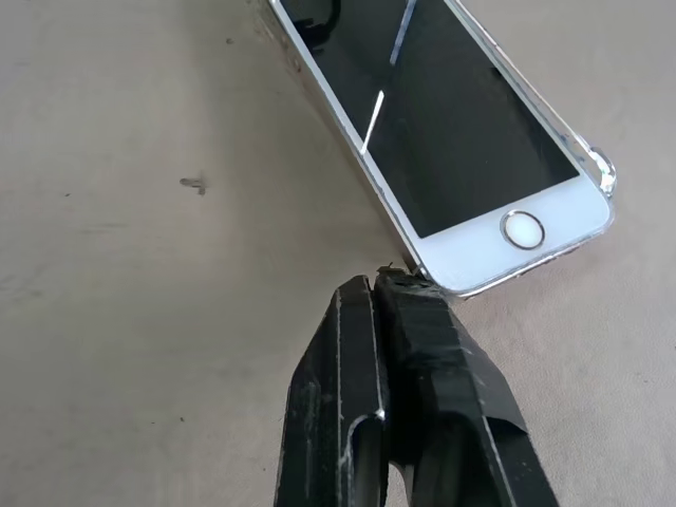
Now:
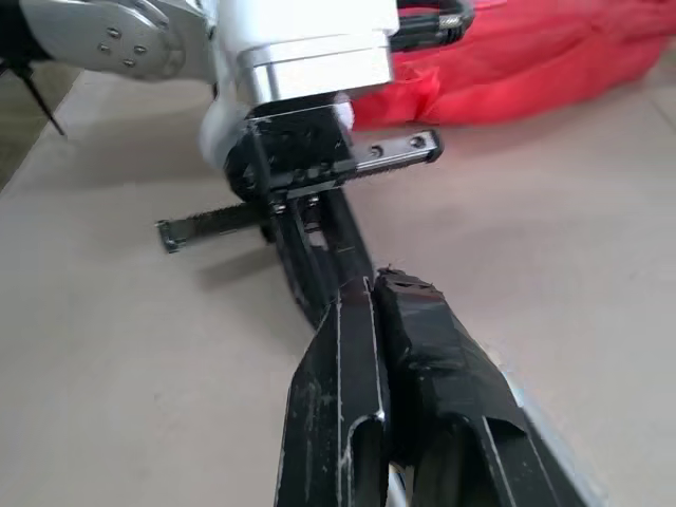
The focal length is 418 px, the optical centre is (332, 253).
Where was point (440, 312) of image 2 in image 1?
on the gripper
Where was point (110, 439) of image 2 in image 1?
out of view
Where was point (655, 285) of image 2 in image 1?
out of view
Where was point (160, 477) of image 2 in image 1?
[27, 65]
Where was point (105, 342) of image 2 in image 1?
out of view
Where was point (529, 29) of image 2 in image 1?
out of view
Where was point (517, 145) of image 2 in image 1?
out of view
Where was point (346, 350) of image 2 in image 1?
on the gripper
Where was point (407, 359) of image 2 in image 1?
on the gripper
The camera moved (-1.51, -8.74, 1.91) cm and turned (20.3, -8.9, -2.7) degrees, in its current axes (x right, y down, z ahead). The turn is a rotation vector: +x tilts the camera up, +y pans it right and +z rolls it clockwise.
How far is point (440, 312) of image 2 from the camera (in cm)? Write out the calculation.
Match in image 1: it moves with the camera, so can't triangulate
Estimated depth ~ 7.1 cm
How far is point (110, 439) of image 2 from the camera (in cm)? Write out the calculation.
Match in image 1: out of view, so can't triangulate
Estimated depth ~ 14.7 cm
